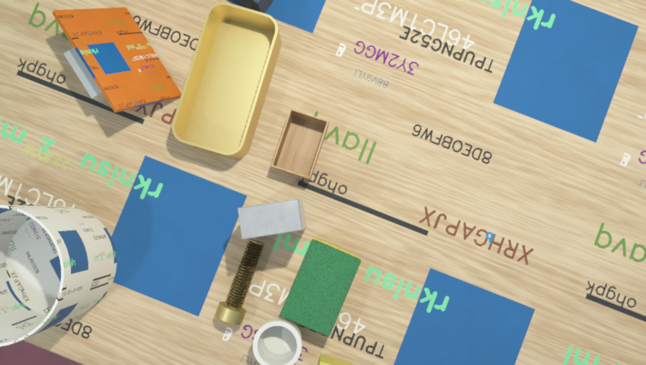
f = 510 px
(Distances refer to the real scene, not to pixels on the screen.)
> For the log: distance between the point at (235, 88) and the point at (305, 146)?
104 mm
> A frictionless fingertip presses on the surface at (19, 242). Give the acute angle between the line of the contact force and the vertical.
0°
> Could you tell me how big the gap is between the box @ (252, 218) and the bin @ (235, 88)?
59 mm
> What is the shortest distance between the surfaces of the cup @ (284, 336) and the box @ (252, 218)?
91 mm
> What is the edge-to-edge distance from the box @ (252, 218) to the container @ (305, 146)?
25 mm
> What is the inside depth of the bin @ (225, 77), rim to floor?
44 mm
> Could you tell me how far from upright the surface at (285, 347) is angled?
89°
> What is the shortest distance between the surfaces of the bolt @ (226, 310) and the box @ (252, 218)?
5 mm
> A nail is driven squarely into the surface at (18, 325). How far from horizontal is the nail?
0°
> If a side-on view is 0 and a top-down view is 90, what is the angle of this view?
87°
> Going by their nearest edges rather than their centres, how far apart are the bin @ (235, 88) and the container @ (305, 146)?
34 mm
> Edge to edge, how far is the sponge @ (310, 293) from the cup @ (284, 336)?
4 mm
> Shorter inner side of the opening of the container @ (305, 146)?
41 mm
